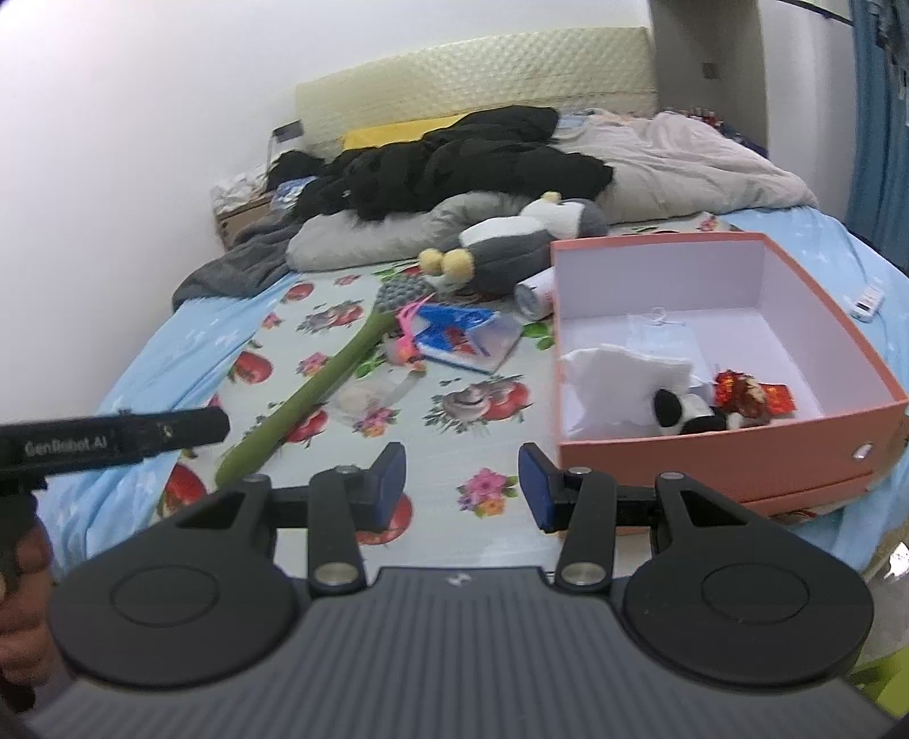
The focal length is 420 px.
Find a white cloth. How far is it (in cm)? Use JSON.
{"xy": [620, 370], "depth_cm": 34.0}
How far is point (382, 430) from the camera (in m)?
0.479
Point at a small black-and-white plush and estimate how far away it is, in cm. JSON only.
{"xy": [691, 415], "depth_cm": 32.9}
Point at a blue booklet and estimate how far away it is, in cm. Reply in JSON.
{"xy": [466, 339], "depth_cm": 54.7}
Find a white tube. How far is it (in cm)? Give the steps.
Location: (534, 296)
Edge pixels: (529, 277), (548, 315)
Apparent span = √((548 - 529)² + (315 - 277)²) = 42 px
Physical span ≈ 5.9 cm
Depth = focal length · physical span / apparent span = 420 · 5.9 / 42 = 59.0 cm
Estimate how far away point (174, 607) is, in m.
0.045
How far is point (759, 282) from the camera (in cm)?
47.3
